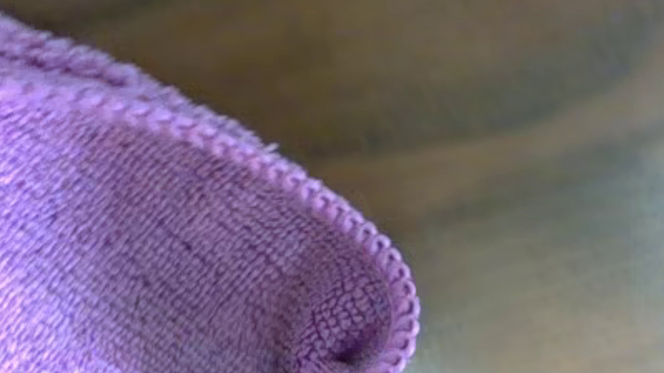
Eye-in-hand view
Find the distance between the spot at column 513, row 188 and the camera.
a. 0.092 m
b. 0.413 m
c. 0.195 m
a
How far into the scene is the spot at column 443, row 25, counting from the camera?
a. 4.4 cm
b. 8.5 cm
b
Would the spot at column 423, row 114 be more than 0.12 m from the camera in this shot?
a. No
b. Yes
a
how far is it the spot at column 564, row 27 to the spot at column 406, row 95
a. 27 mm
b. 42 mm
a
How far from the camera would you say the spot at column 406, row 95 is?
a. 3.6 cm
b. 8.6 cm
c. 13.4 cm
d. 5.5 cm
b
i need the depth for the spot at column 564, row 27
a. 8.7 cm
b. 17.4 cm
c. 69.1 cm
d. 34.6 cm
a
